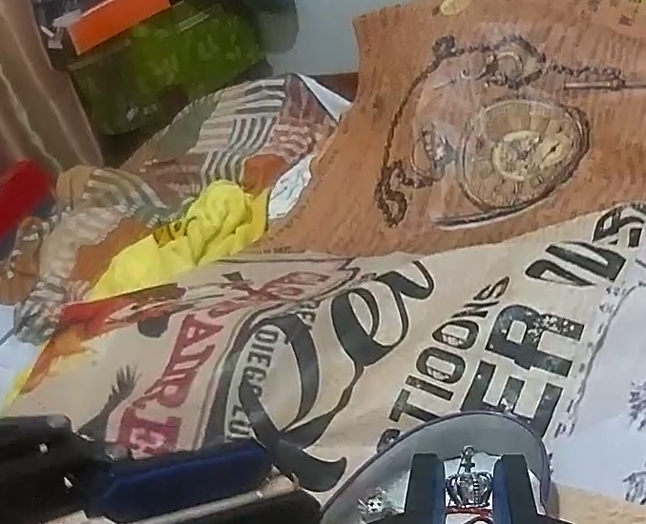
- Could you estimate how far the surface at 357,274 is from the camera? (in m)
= 0.488
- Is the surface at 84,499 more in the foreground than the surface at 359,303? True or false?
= true
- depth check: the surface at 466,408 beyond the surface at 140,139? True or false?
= false
